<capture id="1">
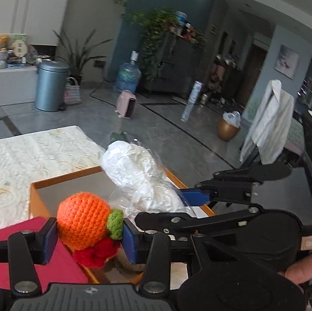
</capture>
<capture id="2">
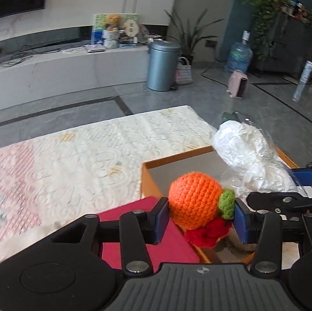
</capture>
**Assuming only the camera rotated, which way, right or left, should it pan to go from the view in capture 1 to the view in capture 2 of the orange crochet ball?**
left

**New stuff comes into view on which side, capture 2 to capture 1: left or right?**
right

